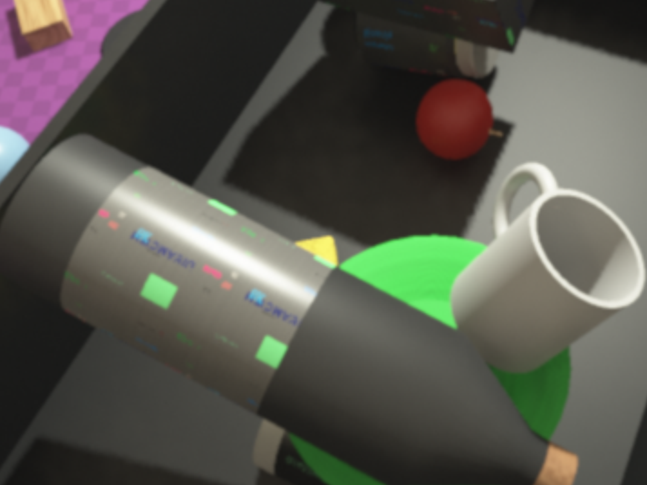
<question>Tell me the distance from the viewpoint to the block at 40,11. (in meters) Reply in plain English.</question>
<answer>Seen from the camera, the block at 40,11 lies at a depth of 0.747 m.</answer>
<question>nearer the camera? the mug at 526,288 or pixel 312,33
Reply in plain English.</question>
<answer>In the depth comparison of the mug at 526,288 and pixel 312,33, the closer one is the mug at 526,288.</answer>
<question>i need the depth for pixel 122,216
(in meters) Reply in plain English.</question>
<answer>The photo places pixel 122,216 at a depth of 0.407 m.</answer>
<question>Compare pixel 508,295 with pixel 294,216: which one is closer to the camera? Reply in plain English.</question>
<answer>Looking at pixel 508,295 and pixel 294,216, the camera sits closer to pixel 508,295.</answer>
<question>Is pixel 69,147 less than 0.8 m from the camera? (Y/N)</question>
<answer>Y</answer>
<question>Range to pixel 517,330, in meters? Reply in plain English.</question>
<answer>The camera is separated from pixel 517,330 by 0.421 m.</answer>
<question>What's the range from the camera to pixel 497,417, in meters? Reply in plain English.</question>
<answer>The depth of pixel 497,417 is 0.405 m.</answer>
